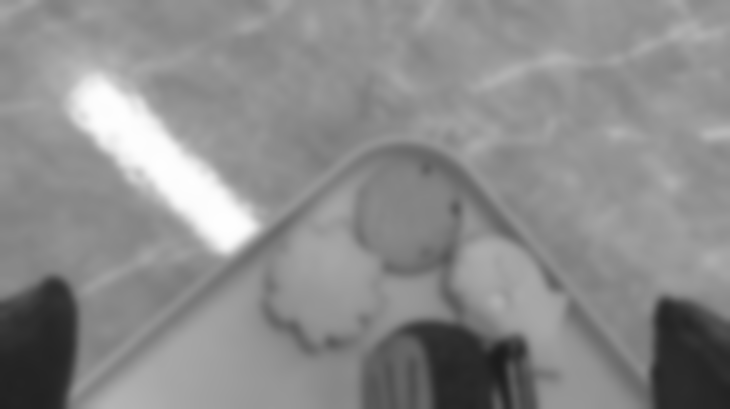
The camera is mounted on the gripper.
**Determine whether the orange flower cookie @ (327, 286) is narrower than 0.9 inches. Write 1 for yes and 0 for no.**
0

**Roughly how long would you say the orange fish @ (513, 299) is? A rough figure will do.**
roughly 2 inches

